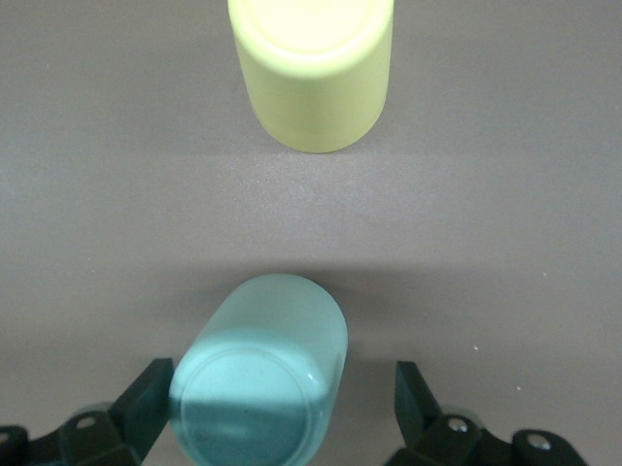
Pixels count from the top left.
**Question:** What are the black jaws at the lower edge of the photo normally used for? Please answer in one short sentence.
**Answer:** They are normally used for gripping and holding objects.

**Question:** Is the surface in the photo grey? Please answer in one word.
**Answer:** Yes

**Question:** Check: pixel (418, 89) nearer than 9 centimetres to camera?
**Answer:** No.

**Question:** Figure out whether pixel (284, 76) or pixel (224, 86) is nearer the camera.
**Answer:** Pixel (284, 76).

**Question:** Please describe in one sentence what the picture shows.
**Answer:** The picture shows a yellow-green cup at the top and a light blue-green cup nearer the bottom, both resting on a plain surface.

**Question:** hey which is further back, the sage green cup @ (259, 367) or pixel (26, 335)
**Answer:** Pixel (26, 335).

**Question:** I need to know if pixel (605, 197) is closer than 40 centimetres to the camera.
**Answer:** Yes.

